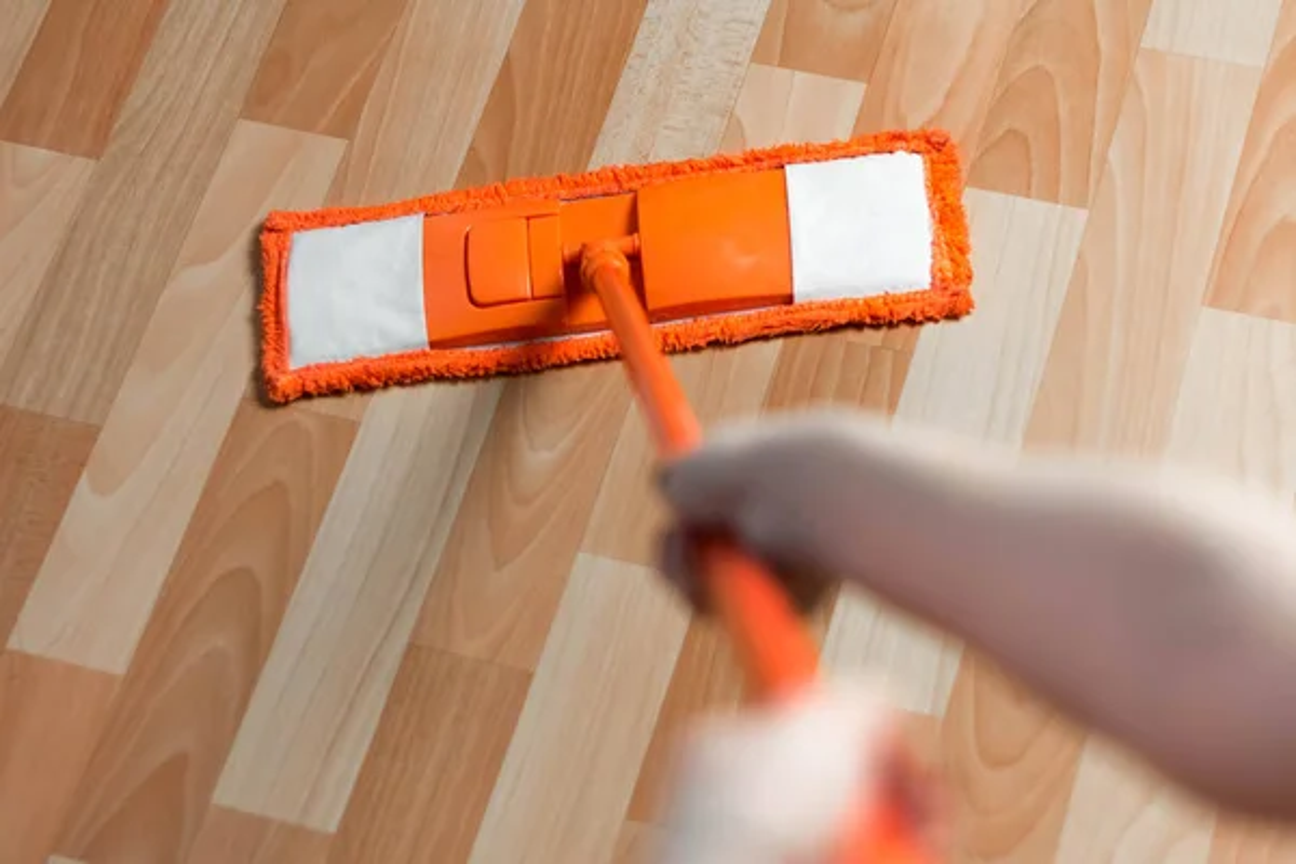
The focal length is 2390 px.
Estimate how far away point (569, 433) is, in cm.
141.0
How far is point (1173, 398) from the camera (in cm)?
139.4
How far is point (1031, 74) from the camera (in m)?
1.464
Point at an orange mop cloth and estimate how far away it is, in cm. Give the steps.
Position in the image: (677, 236)
Endpoints: (262, 314), (962, 217)
Size in pixels = √((962 - 262)² + (314 - 217)²) = 707 px
Physical size ≈ 42.0 cm
Distance from the camera = focal length · physical size / size in pixels = 2390 · 42.0 / 707 = 142.0 cm
